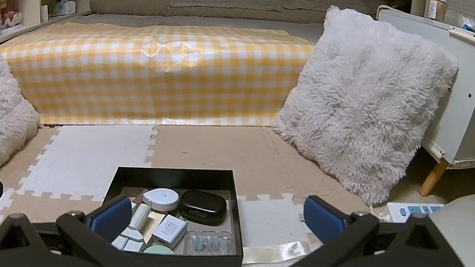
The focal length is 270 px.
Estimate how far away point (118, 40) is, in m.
0.62
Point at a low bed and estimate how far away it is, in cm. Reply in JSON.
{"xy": [157, 69], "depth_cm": 61.8}
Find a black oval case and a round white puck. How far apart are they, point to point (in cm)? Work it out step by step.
Black oval case: pixel (202, 207), depth: about 41.6 cm
Round white puck: pixel (162, 198), depth: about 42.2 cm
Offset in the image plane: about 6.8 cm
Depth offset = 42.2 - 41.6 = 0.6 cm
Distance = sqrt(offset in the image plane^2 + depth offset^2) = sqrt(6.8^2 + 0.6^2) = 6.8 cm
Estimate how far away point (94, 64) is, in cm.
59.5
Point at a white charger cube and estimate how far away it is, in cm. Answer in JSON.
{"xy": [169, 230], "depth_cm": 37.8}
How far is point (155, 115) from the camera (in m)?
0.72
